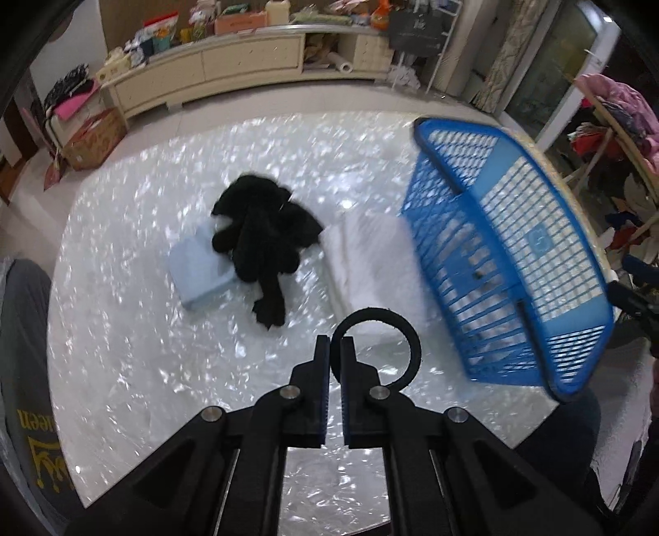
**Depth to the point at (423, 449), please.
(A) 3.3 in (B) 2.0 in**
B

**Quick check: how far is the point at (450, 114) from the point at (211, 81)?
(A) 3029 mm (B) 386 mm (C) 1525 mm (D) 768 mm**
C

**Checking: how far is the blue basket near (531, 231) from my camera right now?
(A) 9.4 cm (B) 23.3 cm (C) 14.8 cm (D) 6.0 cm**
B

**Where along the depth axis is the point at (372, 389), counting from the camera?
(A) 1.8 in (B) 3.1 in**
B

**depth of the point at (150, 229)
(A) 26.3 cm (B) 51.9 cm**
A

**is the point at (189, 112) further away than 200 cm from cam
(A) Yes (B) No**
B

